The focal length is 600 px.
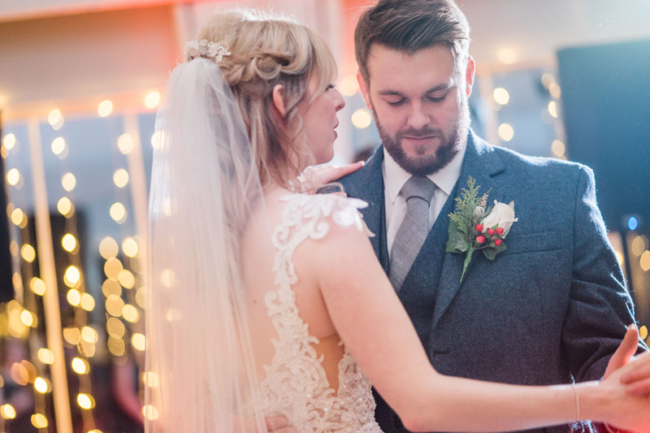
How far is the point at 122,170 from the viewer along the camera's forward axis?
506cm

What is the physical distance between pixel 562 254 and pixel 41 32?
4801 mm

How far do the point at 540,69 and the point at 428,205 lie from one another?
3.46 meters

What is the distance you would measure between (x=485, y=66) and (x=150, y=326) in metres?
4.06

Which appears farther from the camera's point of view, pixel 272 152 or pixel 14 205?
pixel 14 205

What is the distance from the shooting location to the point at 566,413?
4.43ft

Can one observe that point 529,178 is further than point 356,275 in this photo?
Yes

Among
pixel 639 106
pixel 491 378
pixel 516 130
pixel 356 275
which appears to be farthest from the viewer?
pixel 516 130

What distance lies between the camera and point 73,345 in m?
4.90

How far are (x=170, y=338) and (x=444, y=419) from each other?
2.38ft

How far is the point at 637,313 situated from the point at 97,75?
442cm

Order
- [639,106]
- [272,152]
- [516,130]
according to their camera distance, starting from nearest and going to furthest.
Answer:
1. [272,152]
2. [639,106]
3. [516,130]

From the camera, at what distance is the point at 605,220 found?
3.75 meters

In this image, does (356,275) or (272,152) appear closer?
(356,275)

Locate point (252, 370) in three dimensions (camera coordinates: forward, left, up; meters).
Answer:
(1.45, 0.18, -0.38)

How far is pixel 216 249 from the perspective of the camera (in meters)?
1.47

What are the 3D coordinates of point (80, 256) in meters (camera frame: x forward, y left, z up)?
(4.97, 2.04, -0.33)

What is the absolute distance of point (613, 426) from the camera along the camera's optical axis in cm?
154

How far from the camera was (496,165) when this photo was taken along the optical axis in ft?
6.51

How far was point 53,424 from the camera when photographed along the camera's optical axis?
484 centimetres

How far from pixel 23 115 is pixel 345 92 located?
2.72m

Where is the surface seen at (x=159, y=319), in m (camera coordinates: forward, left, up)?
(1.60, 0.44, -0.28)

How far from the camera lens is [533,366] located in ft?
5.96
